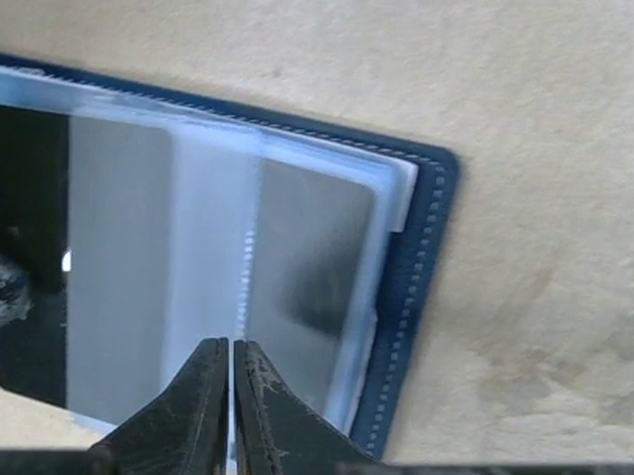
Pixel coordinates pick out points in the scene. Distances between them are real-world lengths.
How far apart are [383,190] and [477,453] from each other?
0.237 feet

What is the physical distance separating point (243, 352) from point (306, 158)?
0.161 feet

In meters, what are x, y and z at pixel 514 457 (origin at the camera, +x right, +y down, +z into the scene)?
(0.048, 0.054, 0.172)

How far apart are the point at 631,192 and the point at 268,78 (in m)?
0.08

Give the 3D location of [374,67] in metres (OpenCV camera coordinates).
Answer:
(0.012, -0.038, 0.154)

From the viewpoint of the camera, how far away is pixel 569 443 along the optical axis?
0.546 ft

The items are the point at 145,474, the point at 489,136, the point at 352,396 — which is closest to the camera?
the point at 145,474

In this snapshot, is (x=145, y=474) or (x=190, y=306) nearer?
(x=145, y=474)

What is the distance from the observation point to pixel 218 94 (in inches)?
6.57

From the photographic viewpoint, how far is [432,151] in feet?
0.51

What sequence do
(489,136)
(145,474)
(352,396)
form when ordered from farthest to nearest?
(352,396)
(489,136)
(145,474)

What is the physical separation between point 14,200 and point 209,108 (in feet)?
0.22

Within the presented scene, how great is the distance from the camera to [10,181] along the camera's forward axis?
0.605 feet

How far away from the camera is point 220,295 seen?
0.575 feet

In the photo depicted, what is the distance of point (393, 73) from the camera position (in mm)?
153

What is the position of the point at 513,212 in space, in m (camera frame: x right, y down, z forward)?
(0.042, -0.005, 0.155)

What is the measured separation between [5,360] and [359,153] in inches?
5.38

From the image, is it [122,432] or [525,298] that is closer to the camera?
[122,432]

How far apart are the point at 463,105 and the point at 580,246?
3.9 centimetres

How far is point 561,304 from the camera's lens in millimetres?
157

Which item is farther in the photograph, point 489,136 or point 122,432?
point 489,136

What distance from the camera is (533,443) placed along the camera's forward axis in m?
0.17

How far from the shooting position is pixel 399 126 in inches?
6.16
